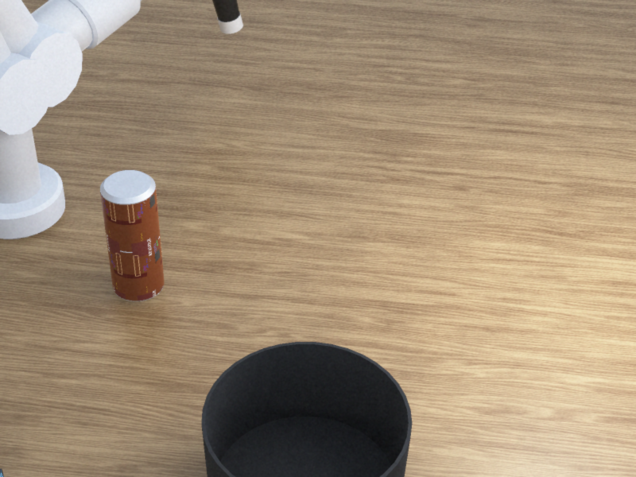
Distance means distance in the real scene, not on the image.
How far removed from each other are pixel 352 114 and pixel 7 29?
0.477 metres

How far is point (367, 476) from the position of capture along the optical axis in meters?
0.957

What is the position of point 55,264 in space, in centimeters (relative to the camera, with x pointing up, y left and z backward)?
(-2.7, 27.9, -116.7)

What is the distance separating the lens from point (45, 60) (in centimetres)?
111.8

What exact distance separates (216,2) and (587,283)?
1.886 feet

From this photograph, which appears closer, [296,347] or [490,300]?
[296,347]

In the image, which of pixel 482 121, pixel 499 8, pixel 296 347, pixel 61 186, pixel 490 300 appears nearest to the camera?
pixel 296 347

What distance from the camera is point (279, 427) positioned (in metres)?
0.997

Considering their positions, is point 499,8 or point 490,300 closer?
point 490,300

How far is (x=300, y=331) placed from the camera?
3.601 feet

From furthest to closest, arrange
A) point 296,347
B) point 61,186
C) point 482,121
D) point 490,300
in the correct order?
1. point 482,121
2. point 61,186
3. point 490,300
4. point 296,347

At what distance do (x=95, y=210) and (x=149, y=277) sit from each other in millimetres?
172

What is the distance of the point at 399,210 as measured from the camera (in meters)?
1.252

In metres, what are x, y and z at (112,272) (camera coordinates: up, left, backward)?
(-0.034, 0.207, -1.110)

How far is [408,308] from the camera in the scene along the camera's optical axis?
3.700ft

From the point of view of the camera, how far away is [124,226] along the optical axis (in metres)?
1.057

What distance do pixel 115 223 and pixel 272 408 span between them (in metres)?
0.236

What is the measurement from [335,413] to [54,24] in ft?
1.648

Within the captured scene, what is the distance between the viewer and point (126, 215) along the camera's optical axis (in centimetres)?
104.9

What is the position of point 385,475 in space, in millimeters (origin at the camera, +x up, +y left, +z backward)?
(-182, -52, -845)

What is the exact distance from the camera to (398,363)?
1.067 meters

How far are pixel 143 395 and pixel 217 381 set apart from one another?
14.1 cm

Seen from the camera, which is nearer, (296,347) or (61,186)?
(296,347)
